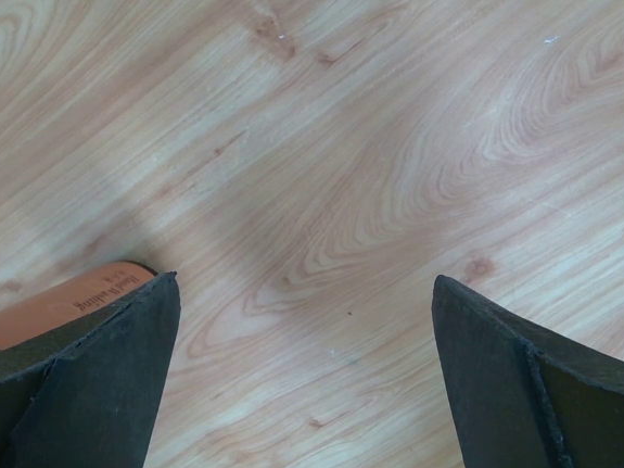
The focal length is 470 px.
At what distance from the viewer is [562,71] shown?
246 millimetres

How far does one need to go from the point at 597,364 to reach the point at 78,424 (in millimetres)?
92

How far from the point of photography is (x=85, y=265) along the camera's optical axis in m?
0.272

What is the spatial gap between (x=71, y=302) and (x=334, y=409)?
160mm

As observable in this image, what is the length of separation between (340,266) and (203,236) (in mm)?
79

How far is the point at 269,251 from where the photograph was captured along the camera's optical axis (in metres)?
0.266

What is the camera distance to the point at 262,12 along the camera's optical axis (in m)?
0.248

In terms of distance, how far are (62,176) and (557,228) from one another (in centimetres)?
27.9

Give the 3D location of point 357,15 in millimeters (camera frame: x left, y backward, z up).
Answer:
(-24, -246, 115)

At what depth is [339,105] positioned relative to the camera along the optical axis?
0.253 metres

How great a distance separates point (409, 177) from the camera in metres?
0.257

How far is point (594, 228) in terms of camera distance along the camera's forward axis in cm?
25.7

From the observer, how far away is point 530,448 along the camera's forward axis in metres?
0.086

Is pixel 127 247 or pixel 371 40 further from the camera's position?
pixel 127 247

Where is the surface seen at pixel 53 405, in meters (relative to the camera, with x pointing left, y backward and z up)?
(0.041, -0.074, -0.027)

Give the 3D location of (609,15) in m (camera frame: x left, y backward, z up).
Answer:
(-0.154, -0.241, 0.113)

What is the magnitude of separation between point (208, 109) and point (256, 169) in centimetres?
4.2

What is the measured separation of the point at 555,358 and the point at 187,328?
22.6cm

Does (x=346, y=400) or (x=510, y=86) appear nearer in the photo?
(x=510, y=86)

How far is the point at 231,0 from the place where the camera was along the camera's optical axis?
0.248 meters
